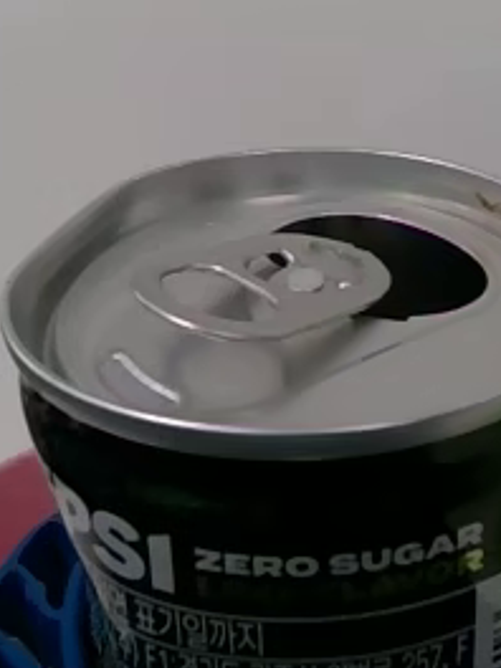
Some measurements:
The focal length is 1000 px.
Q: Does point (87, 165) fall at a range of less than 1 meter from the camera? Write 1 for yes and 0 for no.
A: 1
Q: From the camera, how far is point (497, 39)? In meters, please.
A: 0.299 meters
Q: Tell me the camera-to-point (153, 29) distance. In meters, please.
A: 0.408 meters
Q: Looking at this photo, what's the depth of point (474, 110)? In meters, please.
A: 0.313 meters
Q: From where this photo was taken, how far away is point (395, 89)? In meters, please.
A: 0.333 meters
